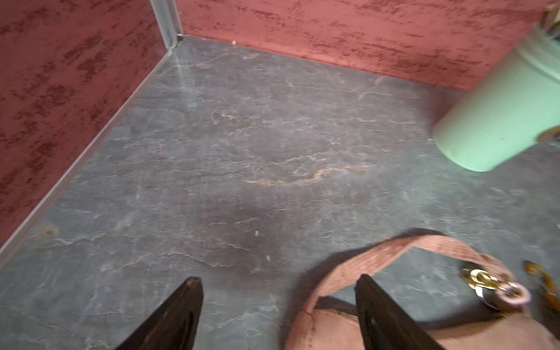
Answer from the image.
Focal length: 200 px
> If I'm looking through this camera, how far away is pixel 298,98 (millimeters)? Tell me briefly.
Pixel 298,98 has a depth from the camera of 358mm.
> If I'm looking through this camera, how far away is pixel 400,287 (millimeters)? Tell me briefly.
Pixel 400,287 has a depth from the camera of 216mm.
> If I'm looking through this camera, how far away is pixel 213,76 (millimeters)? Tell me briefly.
Pixel 213,76 has a depth from the camera of 366mm.
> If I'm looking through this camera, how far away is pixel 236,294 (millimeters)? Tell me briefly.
Pixel 236,294 has a depth from the camera of 198mm.
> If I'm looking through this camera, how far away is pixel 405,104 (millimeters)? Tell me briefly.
Pixel 405,104 has a depth from the camera of 380mm.
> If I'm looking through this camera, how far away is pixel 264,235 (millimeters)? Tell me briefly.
Pixel 264,235 has a depth from the camera of 230mm.
